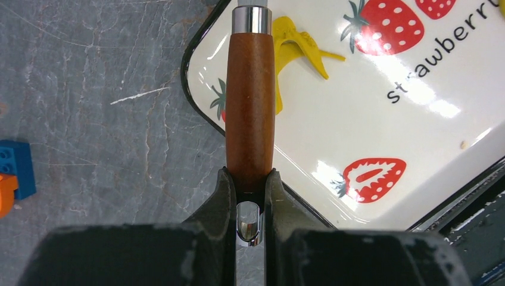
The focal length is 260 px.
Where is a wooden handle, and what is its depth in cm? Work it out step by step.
Pixel: (251, 64)
Edges: (225, 112), (274, 113)
Size in the image = √((274 - 225)² + (113 - 112)²) = 49 px
Actual size ≈ 2.4 cm
Distance = focal length × actual size / size in the image = 260 × 2.4 / 49 = 12.7 cm
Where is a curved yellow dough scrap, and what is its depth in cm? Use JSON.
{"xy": [295, 44], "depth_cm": 22.0}
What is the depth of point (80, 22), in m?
0.246
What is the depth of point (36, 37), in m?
0.256
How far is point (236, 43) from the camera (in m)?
0.116
